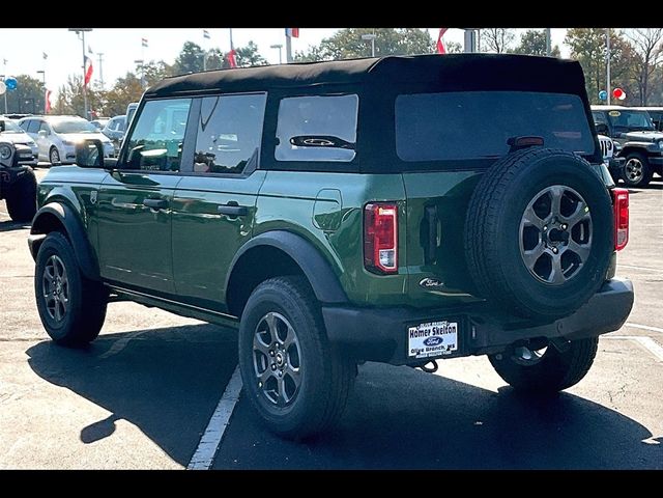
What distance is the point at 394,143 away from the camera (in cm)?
485

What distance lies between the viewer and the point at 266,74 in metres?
5.62

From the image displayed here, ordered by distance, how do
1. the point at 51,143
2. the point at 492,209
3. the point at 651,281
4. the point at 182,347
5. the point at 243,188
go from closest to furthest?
the point at 492,209
the point at 243,188
the point at 182,347
the point at 651,281
the point at 51,143

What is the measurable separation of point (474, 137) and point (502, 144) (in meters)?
0.17

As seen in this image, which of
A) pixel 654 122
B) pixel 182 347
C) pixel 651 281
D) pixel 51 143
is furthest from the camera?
pixel 51 143

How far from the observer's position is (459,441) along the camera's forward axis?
519 cm

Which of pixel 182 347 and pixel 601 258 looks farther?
pixel 182 347

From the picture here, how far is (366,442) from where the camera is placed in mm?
5172

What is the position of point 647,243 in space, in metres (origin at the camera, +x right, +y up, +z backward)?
(4.16, 0.07, -13.32)

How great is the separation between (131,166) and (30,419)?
194 cm

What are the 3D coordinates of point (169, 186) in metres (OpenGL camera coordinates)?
(-0.99, 0.38, -6.18)

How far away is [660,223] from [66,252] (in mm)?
10884

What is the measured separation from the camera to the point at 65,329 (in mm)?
7297

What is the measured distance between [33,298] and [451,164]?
18.8 feet

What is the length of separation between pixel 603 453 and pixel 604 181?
1486mm

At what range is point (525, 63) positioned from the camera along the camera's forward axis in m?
5.34

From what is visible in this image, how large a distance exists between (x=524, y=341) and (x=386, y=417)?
1.01 metres

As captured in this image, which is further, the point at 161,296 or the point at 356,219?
the point at 161,296

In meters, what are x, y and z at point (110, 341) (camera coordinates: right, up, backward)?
(-1.68, -0.70, -7.70)

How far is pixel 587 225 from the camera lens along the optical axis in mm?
4941

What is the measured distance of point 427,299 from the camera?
4828mm

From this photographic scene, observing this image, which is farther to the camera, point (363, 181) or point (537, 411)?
point (537, 411)

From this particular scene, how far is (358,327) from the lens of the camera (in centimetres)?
472
